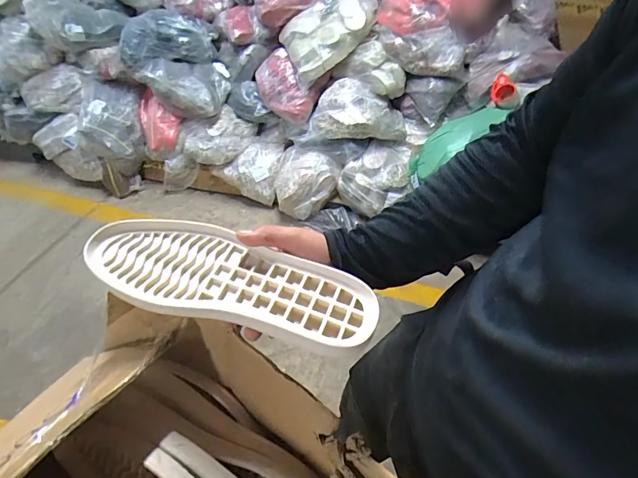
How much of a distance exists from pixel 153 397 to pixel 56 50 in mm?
1671

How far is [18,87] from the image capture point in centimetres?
161.2

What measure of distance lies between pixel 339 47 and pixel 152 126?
83.4 cm

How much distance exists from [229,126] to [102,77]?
0.529 m

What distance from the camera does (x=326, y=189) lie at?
1626mm

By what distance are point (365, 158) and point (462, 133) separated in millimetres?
382

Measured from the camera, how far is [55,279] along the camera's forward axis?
1.525 meters

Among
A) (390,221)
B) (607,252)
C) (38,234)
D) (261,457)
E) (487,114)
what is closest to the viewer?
(607,252)

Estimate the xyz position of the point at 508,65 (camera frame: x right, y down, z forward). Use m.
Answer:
(0.750, -0.685, 1.562)

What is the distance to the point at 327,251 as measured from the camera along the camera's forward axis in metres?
0.384

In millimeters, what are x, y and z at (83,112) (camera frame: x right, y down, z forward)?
(-967, -518, 1623)

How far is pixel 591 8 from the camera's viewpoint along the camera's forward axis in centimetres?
199.9

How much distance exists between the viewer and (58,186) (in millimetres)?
1764

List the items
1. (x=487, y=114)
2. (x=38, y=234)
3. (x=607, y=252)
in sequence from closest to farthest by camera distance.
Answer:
(x=607, y=252) → (x=487, y=114) → (x=38, y=234)

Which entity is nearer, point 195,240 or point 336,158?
point 195,240

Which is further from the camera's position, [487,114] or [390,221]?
[487,114]

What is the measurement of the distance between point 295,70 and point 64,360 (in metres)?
1.351

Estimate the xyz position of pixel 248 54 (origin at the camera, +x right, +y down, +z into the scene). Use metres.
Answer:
(-0.294, -0.767, 1.643)

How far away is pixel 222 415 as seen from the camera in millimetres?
461

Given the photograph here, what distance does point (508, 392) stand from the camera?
25.3 cm

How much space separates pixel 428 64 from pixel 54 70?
59.37 inches

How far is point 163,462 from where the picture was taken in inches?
14.88
